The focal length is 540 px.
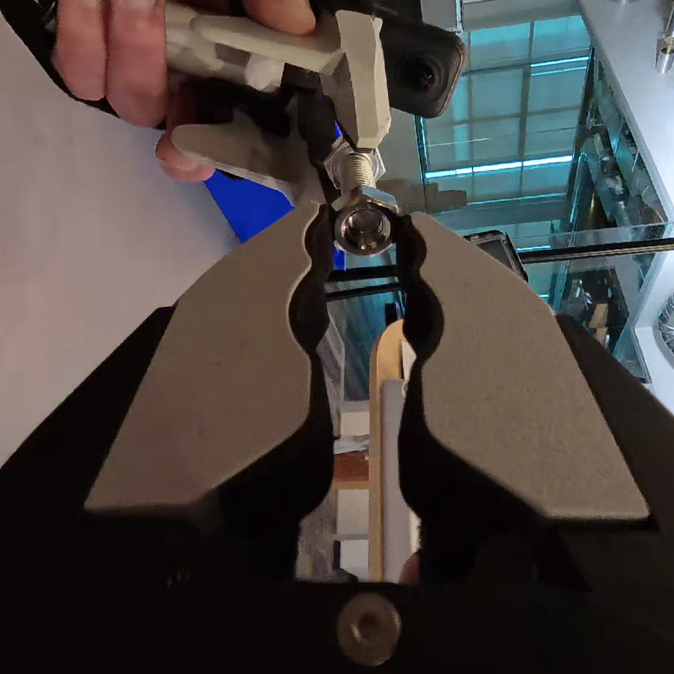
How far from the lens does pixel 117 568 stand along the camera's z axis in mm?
65

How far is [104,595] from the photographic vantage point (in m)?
0.06

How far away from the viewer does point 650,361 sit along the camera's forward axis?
4091 millimetres

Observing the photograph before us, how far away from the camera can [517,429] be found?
0.248 feet

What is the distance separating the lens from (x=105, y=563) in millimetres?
65

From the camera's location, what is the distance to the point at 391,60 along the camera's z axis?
0.26 meters

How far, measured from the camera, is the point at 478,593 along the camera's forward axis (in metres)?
0.06

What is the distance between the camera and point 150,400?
8.2 centimetres
